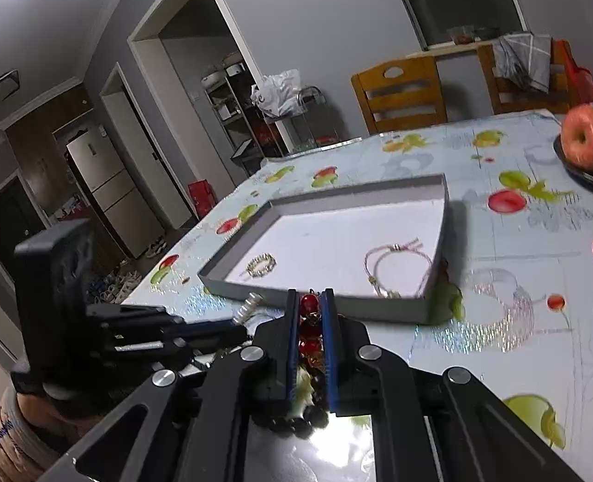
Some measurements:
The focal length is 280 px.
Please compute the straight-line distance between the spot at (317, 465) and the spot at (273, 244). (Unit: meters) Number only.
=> 0.316
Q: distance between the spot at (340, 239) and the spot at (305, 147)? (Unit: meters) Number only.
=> 1.061
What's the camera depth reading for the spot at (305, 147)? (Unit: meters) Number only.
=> 1.319
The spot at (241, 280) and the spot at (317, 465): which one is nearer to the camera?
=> spot at (317, 465)
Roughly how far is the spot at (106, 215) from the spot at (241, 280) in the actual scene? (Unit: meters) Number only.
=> 3.441
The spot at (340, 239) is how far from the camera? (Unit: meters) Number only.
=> 0.359
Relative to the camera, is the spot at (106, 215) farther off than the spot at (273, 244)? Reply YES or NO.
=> YES
